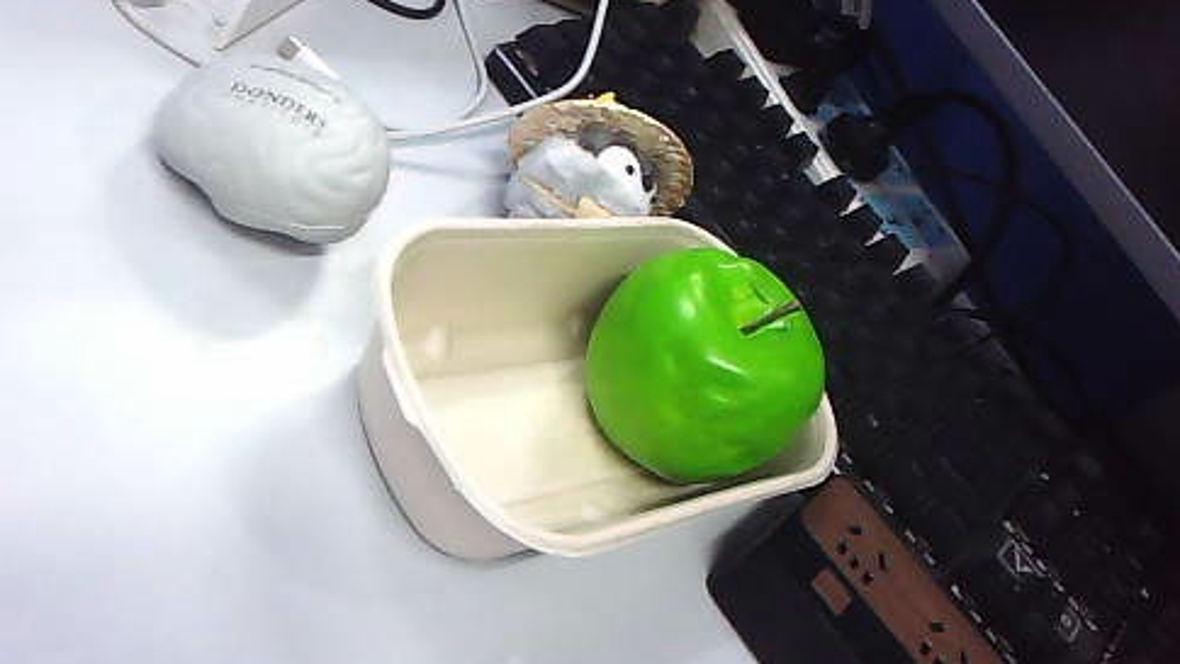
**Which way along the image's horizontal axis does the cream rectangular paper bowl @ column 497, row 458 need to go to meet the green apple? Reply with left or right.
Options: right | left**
right

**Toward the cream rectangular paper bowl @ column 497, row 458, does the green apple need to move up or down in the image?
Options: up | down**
down

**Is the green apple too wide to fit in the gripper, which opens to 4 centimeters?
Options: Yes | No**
Yes

